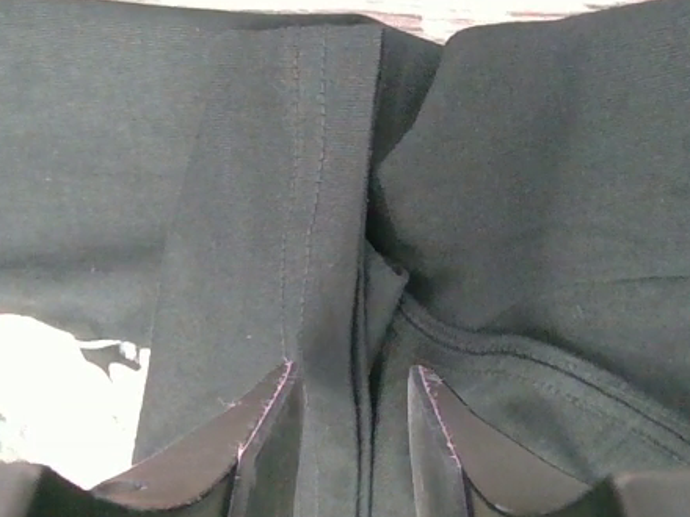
In terms of distance to the camera, which is greater: the spot at pixel [115, 152] or the spot at pixel [472, 403]?

spot at pixel [115, 152]

In terms of distance to the camera, which is greater: the spot at pixel [192, 155] or the spot at pixel [566, 193]?

spot at pixel [192, 155]

In terms of distance to the camera, which is greater: the spot at pixel [402, 163] or the spot at pixel [389, 511]?

spot at pixel [389, 511]

Tell me the distance from the camera to the spot at pixel [306, 202]. I need it in cm.

15.7

Report the point-to-point distance between the spot at pixel [472, 403] and the spot at pixel [306, 202]. I need it in cm.

6.9

